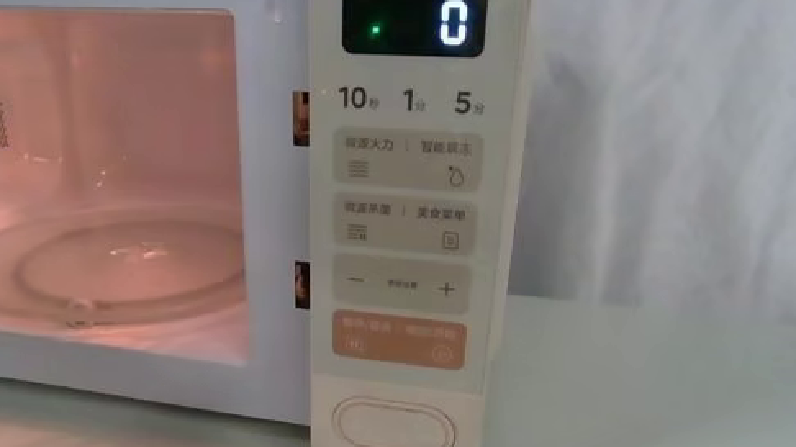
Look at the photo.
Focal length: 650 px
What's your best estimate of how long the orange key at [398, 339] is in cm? about 5.8 cm
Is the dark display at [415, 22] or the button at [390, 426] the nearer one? the dark display
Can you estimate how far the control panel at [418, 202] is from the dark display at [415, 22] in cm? about 6.7 cm
